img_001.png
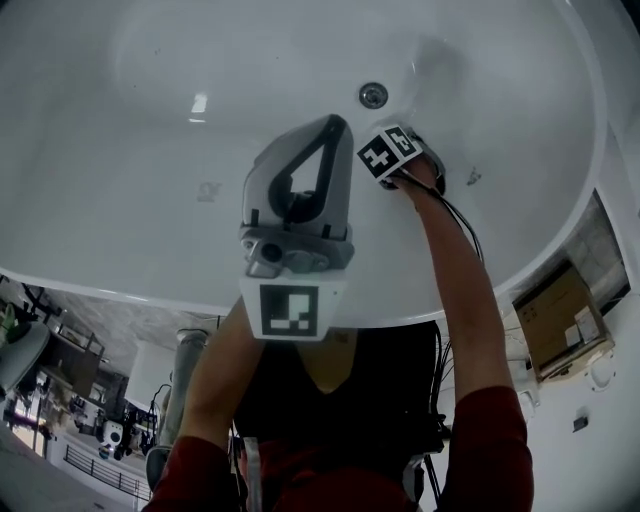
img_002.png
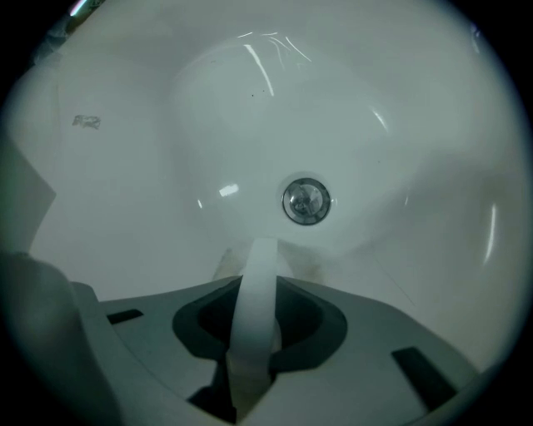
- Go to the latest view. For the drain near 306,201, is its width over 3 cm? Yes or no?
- yes
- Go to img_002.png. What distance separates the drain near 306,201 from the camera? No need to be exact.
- ~17 cm
